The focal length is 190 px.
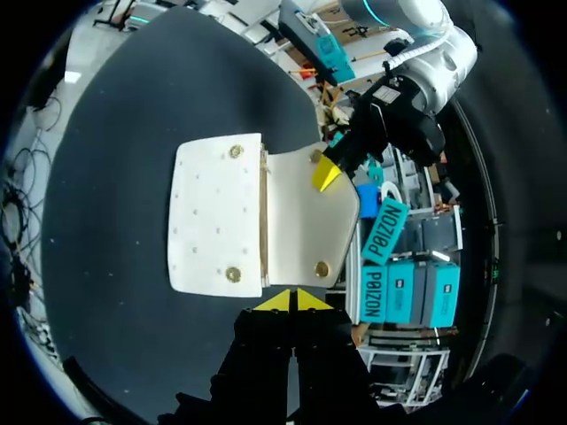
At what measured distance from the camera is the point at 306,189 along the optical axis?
9.25 inches

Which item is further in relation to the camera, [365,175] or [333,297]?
[333,297]

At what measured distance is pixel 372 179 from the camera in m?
1.957

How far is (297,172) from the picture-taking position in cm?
24.4

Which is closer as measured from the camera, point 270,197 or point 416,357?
point 270,197

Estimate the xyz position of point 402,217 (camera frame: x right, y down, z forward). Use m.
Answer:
(0.566, -0.015, 0.859)

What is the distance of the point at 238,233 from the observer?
20.5 centimetres

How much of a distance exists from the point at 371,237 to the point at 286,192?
830mm

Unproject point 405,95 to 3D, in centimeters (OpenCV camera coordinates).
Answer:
(12.7, -14.2, 15.0)

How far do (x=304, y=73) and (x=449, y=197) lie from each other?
2.796m

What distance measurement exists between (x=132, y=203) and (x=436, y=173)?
9.503ft

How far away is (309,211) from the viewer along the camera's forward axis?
0.229 meters

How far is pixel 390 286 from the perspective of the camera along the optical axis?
888 millimetres

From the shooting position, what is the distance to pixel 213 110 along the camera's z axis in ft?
0.979

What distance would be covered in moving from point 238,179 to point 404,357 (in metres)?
2.997

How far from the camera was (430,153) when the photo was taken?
0.149 m

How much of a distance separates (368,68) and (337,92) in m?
0.780

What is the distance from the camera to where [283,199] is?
24.7cm

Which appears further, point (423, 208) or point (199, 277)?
point (423, 208)

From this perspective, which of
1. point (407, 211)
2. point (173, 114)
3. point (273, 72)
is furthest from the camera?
point (407, 211)

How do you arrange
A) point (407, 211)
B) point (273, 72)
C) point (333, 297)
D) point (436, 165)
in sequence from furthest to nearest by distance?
point (436, 165) > point (333, 297) > point (407, 211) > point (273, 72)

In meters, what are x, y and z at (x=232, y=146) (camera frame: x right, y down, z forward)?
(-0.078, -0.094, 0.218)

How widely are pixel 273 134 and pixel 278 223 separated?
0.306 m
